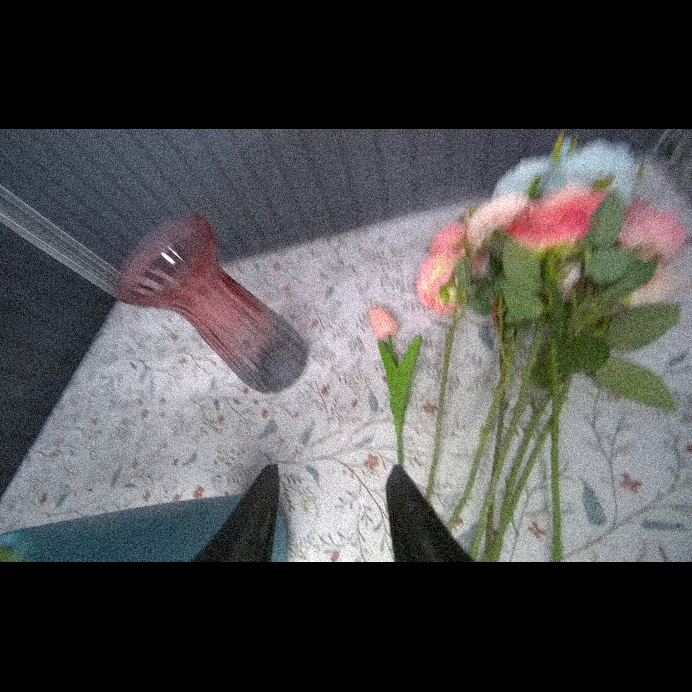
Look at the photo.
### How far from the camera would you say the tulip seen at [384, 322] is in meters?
about 0.329 m

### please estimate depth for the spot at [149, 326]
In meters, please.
about 0.565 m

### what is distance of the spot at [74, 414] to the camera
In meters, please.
about 0.500 m

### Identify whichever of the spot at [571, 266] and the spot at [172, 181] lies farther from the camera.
the spot at [172, 181]

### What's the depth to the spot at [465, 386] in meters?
about 0.287 m

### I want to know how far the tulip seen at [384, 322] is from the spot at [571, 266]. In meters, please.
about 0.200 m

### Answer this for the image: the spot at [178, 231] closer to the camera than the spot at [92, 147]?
yes

